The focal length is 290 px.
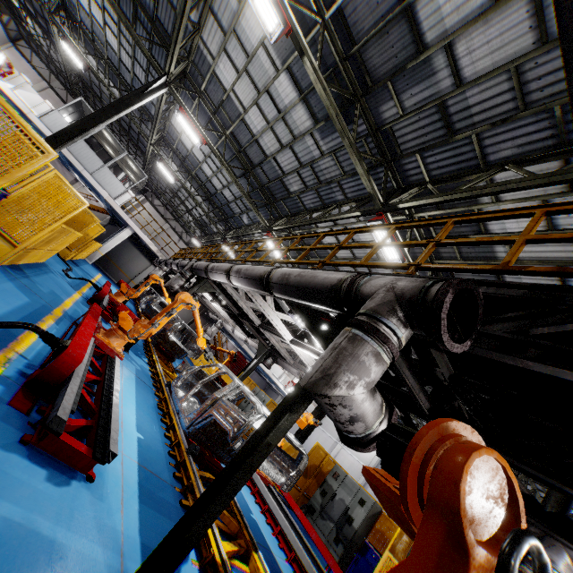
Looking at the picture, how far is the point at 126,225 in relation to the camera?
24078 millimetres

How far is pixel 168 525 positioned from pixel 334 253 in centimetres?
486

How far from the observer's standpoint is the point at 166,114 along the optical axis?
16625mm

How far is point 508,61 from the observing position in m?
5.30

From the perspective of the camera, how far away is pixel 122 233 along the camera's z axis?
21.1 metres

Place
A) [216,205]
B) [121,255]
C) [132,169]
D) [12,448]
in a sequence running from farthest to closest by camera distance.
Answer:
[121,255]
[132,169]
[216,205]
[12,448]

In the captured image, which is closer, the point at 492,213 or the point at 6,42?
the point at 492,213

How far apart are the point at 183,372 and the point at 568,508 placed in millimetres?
10398

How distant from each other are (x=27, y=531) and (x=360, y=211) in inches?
363

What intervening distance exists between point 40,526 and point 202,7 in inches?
508

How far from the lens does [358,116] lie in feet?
25.2

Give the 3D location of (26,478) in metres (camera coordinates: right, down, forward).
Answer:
(-2.38, 1.76, 2.62)

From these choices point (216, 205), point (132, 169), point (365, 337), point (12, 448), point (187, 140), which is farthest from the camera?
point (132, 169)

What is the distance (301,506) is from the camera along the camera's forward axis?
10.5m

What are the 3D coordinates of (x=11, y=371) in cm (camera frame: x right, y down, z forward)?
(-354, 109, 369)

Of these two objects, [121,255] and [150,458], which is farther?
[121,255]

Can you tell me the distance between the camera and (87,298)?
10.7 meters

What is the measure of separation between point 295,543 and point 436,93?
1044cm

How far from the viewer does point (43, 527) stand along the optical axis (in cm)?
238

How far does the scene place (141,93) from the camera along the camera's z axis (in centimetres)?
1156

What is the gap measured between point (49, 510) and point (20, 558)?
0.52 m

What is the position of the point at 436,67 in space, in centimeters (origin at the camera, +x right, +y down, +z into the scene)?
(321, -469, 614)

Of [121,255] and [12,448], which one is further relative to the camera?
[121,255]
